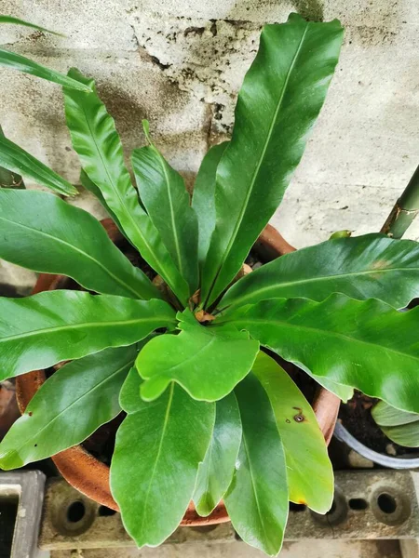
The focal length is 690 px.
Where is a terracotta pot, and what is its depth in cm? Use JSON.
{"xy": [94, 468], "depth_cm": 65.8}
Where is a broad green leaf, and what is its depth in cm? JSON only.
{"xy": [268, 137], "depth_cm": 61.9}
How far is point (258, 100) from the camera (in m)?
0.610
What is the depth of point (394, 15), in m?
0.637
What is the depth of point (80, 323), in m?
0.564
